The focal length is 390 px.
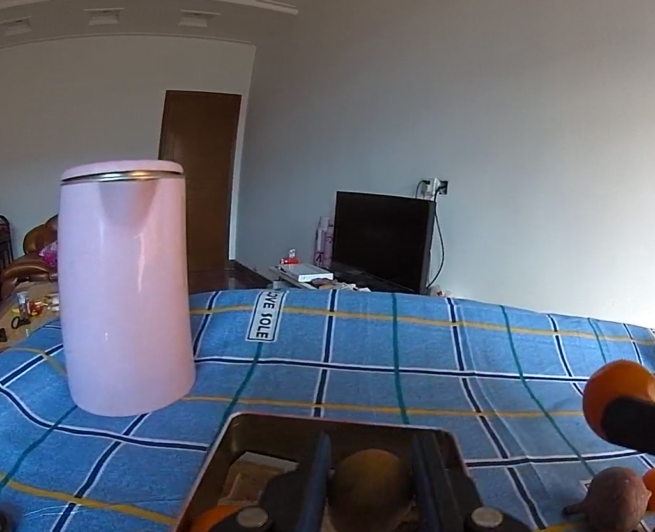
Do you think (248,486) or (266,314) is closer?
(248,486)

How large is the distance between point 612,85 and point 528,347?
4.159 ft

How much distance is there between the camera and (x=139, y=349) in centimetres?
30.4

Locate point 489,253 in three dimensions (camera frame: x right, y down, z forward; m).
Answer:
(0.692, -0.071, 1.594)

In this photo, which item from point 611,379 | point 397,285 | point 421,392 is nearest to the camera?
point 611,379

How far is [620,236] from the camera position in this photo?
3.538ft

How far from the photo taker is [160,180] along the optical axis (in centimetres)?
29.7

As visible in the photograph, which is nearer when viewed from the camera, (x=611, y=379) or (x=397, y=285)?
(x=611, y=379)

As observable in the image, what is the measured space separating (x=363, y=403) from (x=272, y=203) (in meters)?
3.384

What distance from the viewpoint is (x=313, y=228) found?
2931mm

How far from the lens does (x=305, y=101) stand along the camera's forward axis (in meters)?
3.057

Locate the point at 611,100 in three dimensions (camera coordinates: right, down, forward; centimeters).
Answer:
(98.7, -67.7, 106.5)

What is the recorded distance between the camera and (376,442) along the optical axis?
0.773ft

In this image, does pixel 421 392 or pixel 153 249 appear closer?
pixel 153 249

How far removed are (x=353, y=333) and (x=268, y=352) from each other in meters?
0.102

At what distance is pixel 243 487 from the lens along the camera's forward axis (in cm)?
22.1

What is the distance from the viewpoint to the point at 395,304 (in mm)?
490

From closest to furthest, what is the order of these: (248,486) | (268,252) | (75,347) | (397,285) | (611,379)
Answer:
(611,379)
(248,486)
(75,347)
(397,285)
(268,252)

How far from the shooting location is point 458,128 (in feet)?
5.656

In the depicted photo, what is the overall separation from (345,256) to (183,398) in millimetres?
1929

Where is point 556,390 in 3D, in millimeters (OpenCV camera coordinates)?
(268, 137, 383)

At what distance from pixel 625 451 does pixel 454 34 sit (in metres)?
2.038

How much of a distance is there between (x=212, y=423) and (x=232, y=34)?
4.548m
